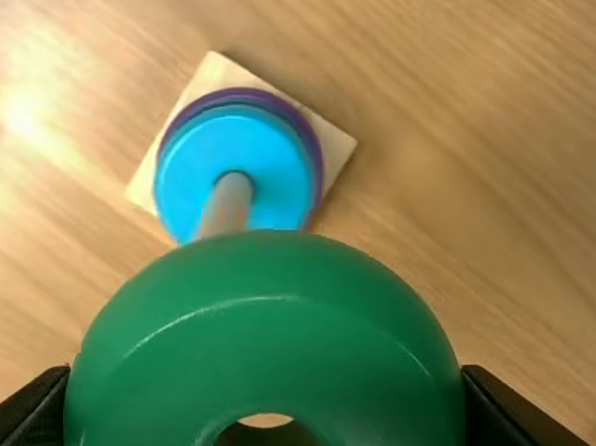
Operator: From this vantage point, how far off is the peg located at (227,203) (cm)? Answer in a sentence.
Robot: The peg located at (227,203) has a depth from the camera of 18.7 cm.
Operator: Tell me the distance from the camera to the surface at (98,364). Give it in cm. Answer in a sentence.
Robot: From the look of it, the surface at (98,364) is 7.7 cm from the camera.
Operator: Quick one: depth of the surface at (227,17) (cm)? Tell me briefly.
Robot: The depth at the surface at (227,17) is 28.3 cm.
